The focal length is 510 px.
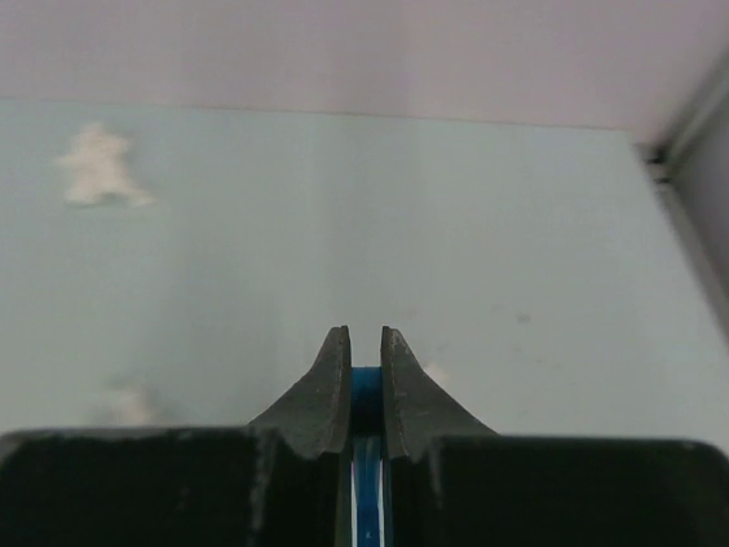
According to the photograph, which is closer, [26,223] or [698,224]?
[26,223]

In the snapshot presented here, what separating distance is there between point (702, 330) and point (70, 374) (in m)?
0.486

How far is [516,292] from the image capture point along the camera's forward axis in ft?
1.359

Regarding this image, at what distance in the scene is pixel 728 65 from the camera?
47.8 cm

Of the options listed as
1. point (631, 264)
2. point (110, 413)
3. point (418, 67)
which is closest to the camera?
point (110, 413)

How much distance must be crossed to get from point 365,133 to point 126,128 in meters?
0.227

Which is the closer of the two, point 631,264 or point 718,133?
point 631,264

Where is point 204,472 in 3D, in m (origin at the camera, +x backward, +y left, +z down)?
(-0.033, 0.011, 0.013)

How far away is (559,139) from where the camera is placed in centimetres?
53.3

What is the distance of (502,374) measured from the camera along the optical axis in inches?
14.62

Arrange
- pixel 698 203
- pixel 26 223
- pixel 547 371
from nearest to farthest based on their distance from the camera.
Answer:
pixel 547 371 < pixel 26 223 < pixel 698 203

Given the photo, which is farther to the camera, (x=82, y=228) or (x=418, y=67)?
(x=418, y=67)

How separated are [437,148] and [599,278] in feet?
0.648

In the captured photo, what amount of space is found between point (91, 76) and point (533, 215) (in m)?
0.431

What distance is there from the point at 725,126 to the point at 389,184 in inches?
13.80

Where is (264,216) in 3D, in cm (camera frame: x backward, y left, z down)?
(-43.4, 8.5, -4.8)

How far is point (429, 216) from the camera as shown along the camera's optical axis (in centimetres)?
45.2

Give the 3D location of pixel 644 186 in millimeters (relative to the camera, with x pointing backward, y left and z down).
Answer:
(-503, -283, -87)

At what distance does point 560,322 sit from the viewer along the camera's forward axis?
15.82 inches

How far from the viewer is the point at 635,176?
511 mm

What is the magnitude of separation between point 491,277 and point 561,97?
22.8 centimetres

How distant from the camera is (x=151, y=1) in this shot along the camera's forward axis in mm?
420

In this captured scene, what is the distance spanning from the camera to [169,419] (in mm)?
331
